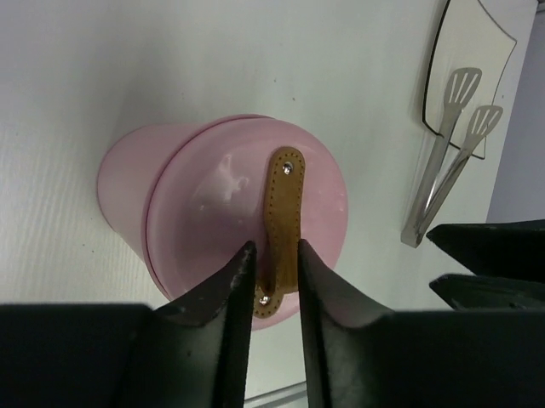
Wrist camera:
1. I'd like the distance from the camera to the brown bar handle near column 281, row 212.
155 mm
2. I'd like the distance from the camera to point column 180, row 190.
137 mm
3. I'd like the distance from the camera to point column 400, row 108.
456 mm
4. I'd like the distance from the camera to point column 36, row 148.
226 mm
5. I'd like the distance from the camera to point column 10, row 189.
222 mm
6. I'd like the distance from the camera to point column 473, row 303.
163 mm
